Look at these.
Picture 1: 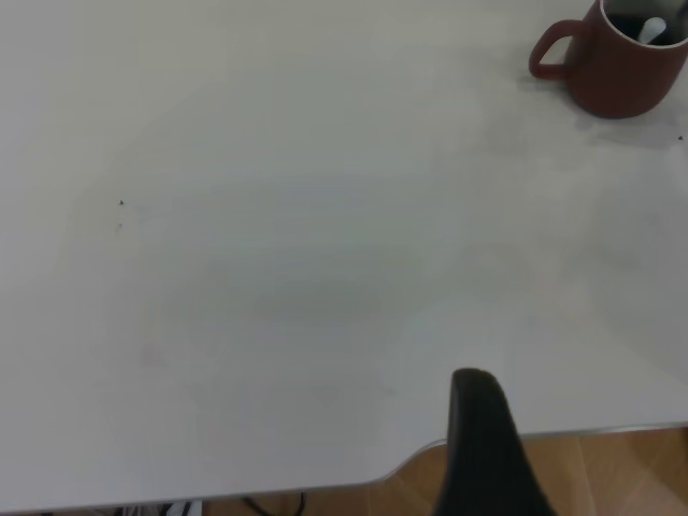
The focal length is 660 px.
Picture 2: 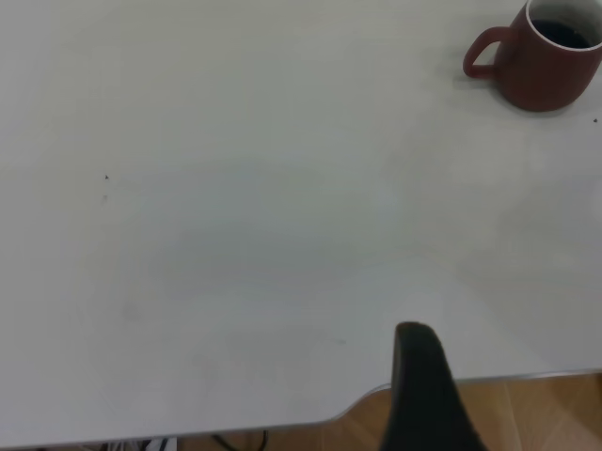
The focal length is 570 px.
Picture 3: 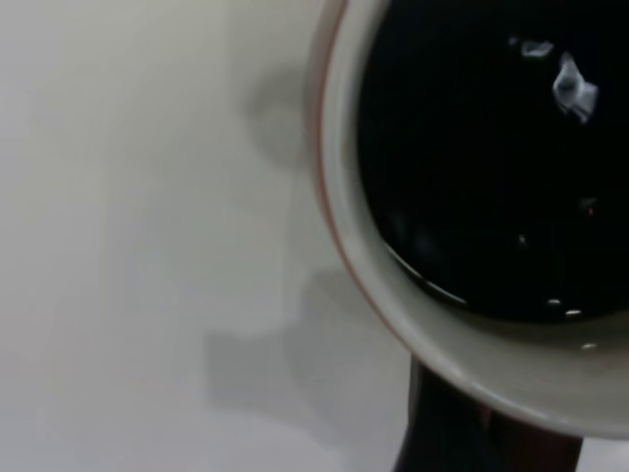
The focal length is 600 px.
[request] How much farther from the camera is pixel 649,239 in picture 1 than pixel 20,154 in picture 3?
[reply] 351 millimeters.
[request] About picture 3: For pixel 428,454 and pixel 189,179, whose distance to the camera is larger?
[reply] Pixel 189,179.
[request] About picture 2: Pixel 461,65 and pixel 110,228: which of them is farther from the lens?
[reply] Pixel 461,65.
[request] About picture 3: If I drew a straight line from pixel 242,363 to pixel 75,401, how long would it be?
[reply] ~59 millimeters.
